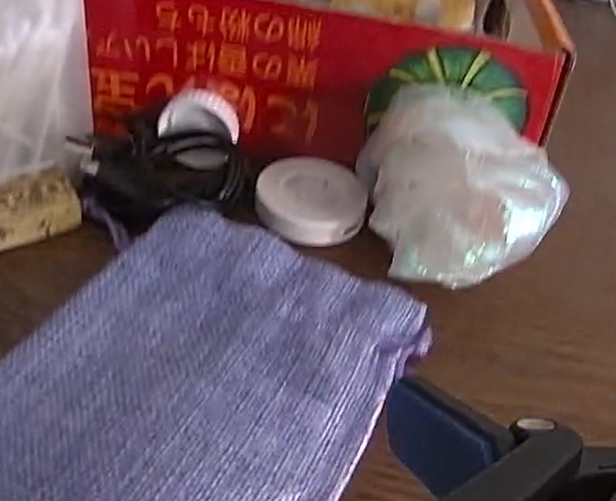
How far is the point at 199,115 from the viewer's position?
245mm

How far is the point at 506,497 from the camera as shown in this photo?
0.08m

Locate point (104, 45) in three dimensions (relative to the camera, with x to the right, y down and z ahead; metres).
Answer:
(-0.073, -0.075, 0.235)

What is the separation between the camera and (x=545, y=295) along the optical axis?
0.23 metres

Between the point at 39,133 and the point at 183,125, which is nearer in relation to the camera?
the point at 39,133

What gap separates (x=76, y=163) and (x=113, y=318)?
6.7cm

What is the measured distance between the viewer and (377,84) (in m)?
0.23

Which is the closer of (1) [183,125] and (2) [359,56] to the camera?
(2) [359,56]

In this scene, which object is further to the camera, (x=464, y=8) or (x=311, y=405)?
(x=464, y=8)

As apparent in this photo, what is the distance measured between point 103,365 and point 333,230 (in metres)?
0.09

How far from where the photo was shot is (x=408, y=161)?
0.20m

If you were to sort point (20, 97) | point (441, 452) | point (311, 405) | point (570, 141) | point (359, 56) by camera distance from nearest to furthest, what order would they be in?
point (441, 452) → point (311, 405) → point (20, 97) → point (359, 56) → point (570, 141)

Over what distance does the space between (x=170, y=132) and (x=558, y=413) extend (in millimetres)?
165

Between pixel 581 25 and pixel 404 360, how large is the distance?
1.259 feet

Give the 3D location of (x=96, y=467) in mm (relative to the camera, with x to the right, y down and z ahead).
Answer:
(-47, 51, 148)

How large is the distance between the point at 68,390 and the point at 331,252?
101 millimetres

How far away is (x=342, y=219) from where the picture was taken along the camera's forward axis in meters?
0.23

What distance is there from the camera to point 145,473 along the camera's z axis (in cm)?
14.9

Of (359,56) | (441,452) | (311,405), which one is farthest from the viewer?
(359,56)

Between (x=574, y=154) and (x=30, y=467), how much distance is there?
0.898 ft

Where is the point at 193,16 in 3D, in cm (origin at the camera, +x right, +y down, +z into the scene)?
(-3.7, -8.0, 22.3)

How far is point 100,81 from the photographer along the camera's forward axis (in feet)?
0.81

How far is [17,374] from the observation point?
16.6cm
